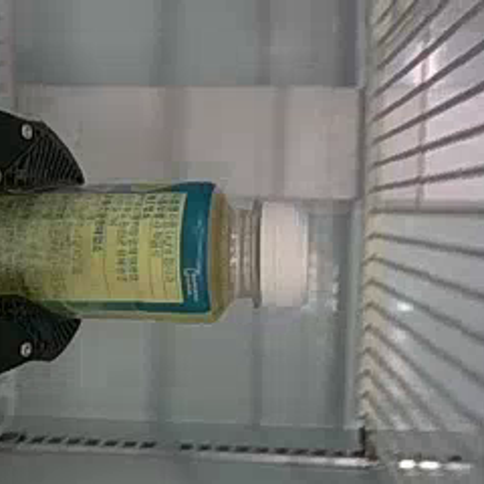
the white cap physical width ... 1.6 cm
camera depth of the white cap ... 15.5 cm
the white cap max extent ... 3.7 cm
